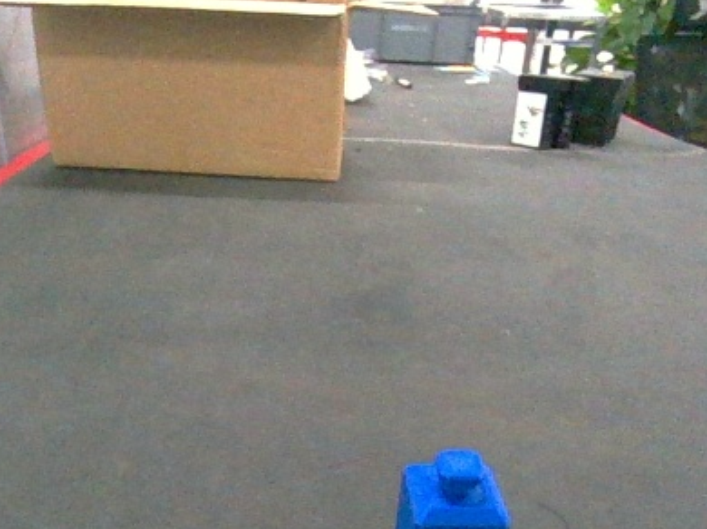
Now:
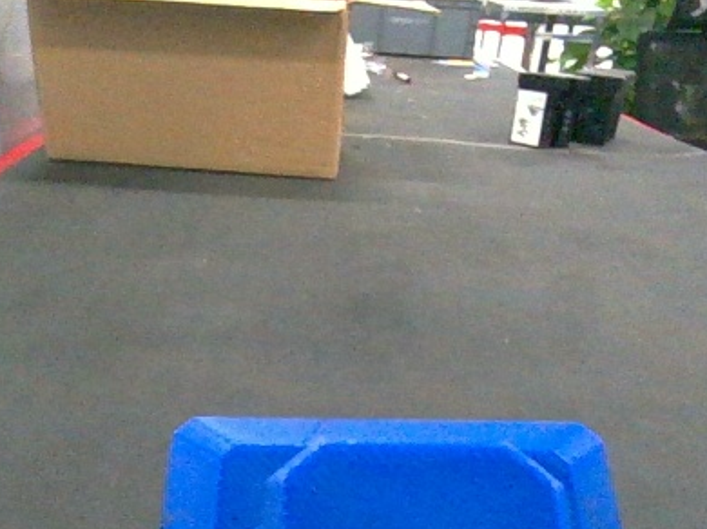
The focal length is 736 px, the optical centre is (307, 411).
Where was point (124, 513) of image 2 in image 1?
[131, 500]
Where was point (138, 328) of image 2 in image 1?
[144, 325]
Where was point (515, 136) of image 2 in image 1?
[516, 138]
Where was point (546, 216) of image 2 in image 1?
[547, 214]
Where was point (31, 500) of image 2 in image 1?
[40, 488]
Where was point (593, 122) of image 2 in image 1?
[593, 123]
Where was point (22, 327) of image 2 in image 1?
[30, 325]
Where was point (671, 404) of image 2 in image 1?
[671, 392]
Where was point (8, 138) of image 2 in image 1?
[14, 146]
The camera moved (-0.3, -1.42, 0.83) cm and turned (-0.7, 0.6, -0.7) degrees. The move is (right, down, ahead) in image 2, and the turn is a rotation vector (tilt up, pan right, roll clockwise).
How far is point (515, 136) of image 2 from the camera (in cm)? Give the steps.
Match in image 1: (516, 138)
Lens distortion: small
Without the rotation = (516, 138) rotated by (0.7, -0.6, 0.7) degrees = (512, 131)
Disparity in y = 131 - 136 = -5 px, too small to triangulate
Depth by eye ≈ 147.6 cm
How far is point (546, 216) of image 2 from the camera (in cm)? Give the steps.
Match in image 1: (547, 214)
Lens distortion: small
Without the rotation = (547, 214) rotated by (0.7, -0.6, 0.7) degrees = (542, 208)
Disparity in y = 208 - 216 = -8 px, too small to triangulate
Depth by eye ≈ 104.6 cm
